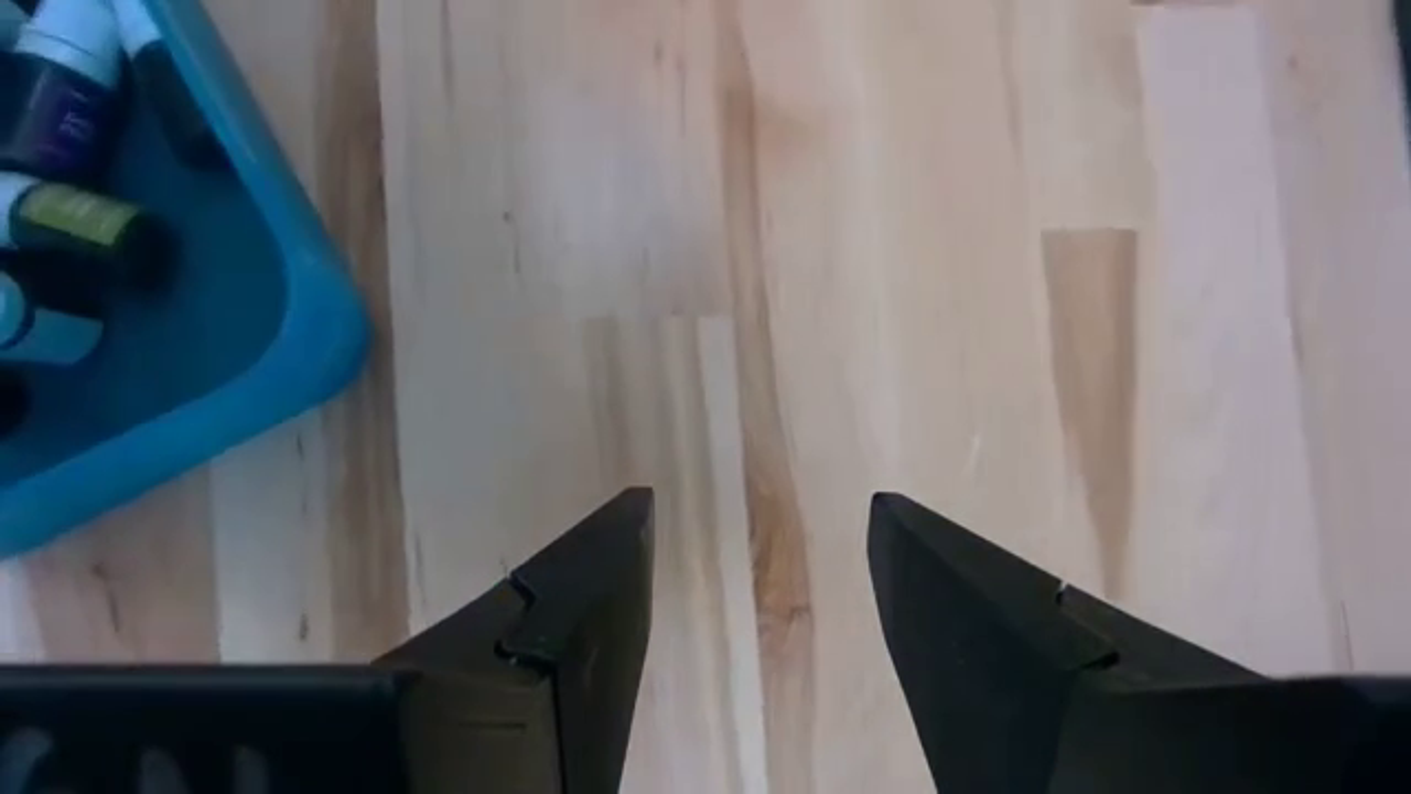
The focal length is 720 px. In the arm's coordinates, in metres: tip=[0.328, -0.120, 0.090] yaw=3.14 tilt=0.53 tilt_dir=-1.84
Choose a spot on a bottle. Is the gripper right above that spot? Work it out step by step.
Bottle: at (67, 221)
Going straight down, the gripper lands at: (703, 525)
Offset right in the picture ≈ -0.145 m
Offset up in the picture ≈ 0.066 m
Picture right, in the arm's axes = (cos(yaw), sin(yaw)) = (cos(3.14), sin(3.14)) = (-1.000, 0.002)
Picture up, in the arm's axes = (-sin(yaw), cos(yaw)) = (-0.002, -1.000)
Move = offset right × picture right + offset up × picture up = -0.145 × (-1.000, 0.002) + 0.066 × (-0.002, -1.000) = (0.145, -0.066) m
New position = tip + move = (0.328, -0.120) + (0.145, -0.066) = (0.473, -0.186) m
Distance to move = √(0.145² + (-0.066)²) = 0.159 m
Lined up (within 0.02 m)? 0.159 ≥ 0.02, so no
